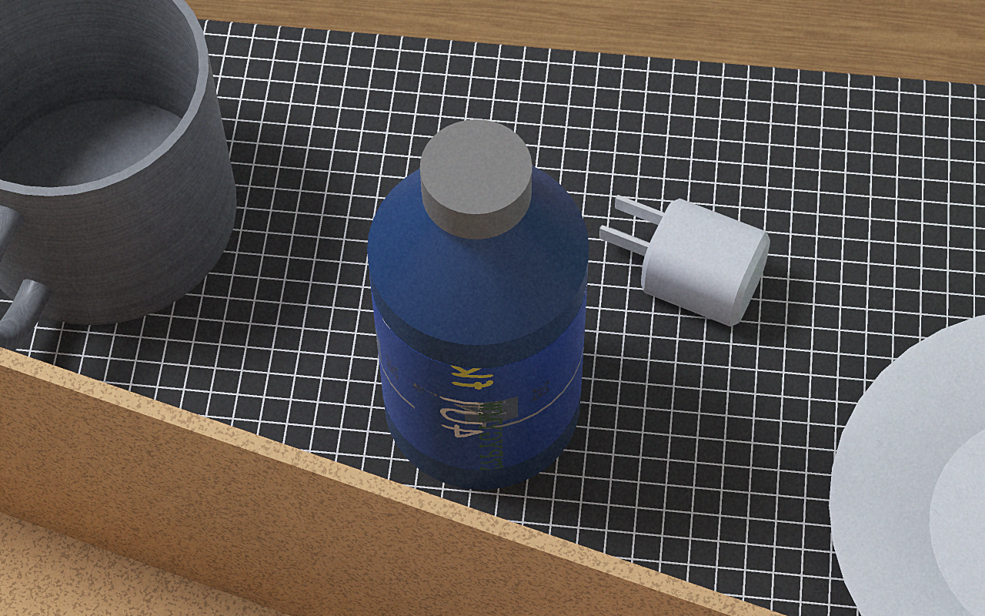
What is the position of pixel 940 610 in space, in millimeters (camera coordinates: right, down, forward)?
(135, 91, 676)

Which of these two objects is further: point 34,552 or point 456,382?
point 34,552

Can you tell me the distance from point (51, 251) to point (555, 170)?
0.175m

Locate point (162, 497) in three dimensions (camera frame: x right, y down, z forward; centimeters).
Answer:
(-9.3, 5.4, 63.5)

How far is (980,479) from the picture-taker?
27.64 inches

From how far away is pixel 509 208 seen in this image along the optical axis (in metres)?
0.595

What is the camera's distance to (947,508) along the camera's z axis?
0.697 meters

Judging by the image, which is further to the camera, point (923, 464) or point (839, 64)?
point (839, 64)

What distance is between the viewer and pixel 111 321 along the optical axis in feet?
2.411

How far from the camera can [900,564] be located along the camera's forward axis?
0.682 m

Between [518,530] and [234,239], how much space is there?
0.719 ft

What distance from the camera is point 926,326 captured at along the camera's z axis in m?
0.733

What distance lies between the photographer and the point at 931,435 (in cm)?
70.4

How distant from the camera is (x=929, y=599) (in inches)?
26.67

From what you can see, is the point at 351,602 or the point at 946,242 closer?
the point at 351,602

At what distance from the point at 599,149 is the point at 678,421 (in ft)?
0.347

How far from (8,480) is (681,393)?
21.3cm
